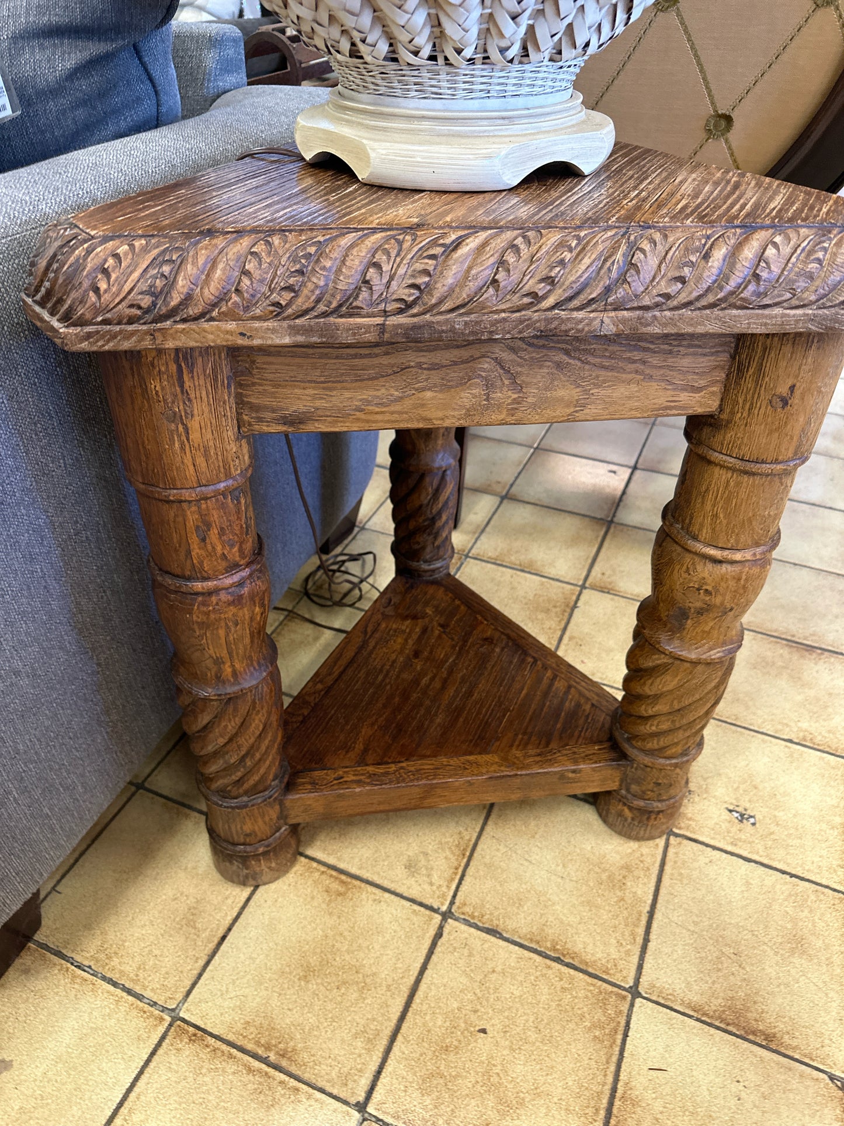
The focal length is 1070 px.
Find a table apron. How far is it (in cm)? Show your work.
Position in the image: (476, 382)
Edges: (236, 392), (726, 371)
Size in the image = √((726 − 236)² + (392 − 371)²) = 490 px
True size ≈ 36.9 cm
Distance = focal length × true size / size in the image = 1070 × 36.9 / 490 = 80.6 cm
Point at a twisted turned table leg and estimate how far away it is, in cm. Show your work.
Position in the image: (208, 592)
Edges: (163, 354), (262, 880)
Size in the image = √((262 − 163)² + (880 − 354)²) = 535 px
True size ≈ 44.5 cm
Distance = focal length × true size / size in the image = 1070 × 44.5 / 535 = 89.0 cm
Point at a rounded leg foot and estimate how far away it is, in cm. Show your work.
Position in the image: (256, 857)
Edges: (214, 865), (297, 850)
Size in the image = √((297 − 214)² + (865 − 850)²) = 84 px
True size ≈ 8.9 cm
Distance = focal length × true size / size in the image = 1070 × 8.9 / 84 = 113.4 cm
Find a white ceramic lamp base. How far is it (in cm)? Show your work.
Position in the image: (454, 138)
Edges: (296, 137), (613, 138)
Size in the image = √((613 − 296)² + (138 − 137)²) = 317 px
True size ≈ 24.1 cm
Distance = focal length × true size / size in the image = 1070 × 24.1 / 317 = 81.3 cm
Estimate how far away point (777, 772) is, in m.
1.278
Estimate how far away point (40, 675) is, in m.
0.933
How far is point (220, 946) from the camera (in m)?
1.089
